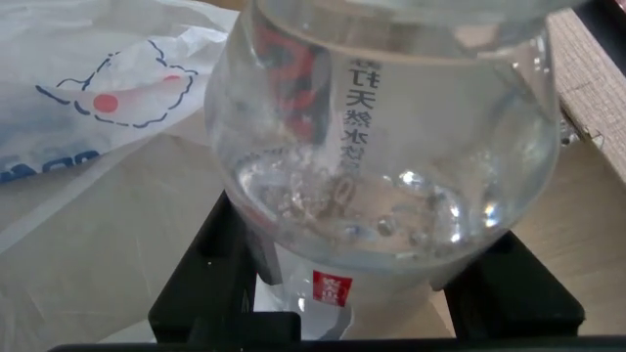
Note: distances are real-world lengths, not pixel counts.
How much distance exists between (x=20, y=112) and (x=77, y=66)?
0.132ft

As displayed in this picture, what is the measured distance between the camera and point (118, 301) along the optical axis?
18.9 centimetres

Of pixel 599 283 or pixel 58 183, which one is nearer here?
pixel 58 183

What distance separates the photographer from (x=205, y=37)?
0.234 m

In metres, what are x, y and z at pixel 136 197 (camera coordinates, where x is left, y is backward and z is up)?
(0.120, -0.220, -0.017)

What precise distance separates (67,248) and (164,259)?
5.4cm

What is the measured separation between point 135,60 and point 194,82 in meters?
0.040

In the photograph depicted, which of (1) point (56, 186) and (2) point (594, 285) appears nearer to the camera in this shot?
(1) point (56, 186)

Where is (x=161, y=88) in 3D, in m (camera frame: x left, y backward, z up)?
(0.101, -0.218, 0.057)

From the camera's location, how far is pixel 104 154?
8.57 inches

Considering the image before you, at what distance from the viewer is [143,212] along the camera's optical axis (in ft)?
0.719

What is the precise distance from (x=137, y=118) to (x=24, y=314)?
0.125m

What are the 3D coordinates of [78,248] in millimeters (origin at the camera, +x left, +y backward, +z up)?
(138, -190, -46)

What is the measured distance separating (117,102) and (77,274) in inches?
4.25

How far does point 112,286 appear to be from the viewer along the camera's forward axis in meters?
0.190

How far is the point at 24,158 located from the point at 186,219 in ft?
0.328

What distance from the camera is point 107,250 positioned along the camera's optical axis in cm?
19.7

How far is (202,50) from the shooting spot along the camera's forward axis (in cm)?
23.5

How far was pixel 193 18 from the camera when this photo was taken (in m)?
0.232

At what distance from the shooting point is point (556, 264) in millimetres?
291
